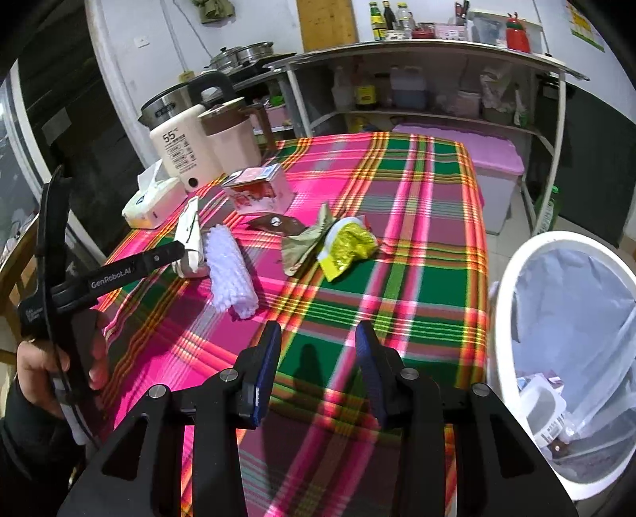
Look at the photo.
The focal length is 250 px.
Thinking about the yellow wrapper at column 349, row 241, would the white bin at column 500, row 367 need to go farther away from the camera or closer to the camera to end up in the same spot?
farther

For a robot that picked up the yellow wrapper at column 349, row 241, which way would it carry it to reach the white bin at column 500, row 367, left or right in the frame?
right

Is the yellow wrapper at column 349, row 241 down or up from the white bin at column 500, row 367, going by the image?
up

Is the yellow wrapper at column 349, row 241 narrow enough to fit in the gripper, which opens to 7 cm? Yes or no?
yes

